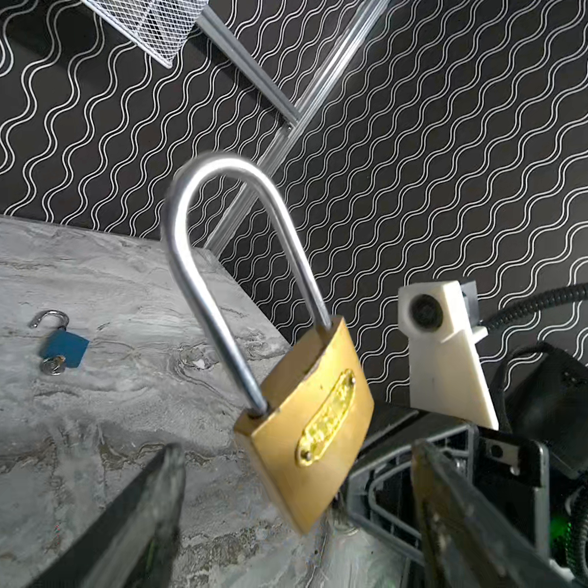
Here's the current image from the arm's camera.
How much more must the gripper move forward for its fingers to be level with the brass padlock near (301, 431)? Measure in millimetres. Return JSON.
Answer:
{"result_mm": 11}
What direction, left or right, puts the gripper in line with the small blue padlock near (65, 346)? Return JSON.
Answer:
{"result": "left"}
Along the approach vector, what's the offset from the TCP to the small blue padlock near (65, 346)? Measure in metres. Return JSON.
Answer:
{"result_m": 0.241}
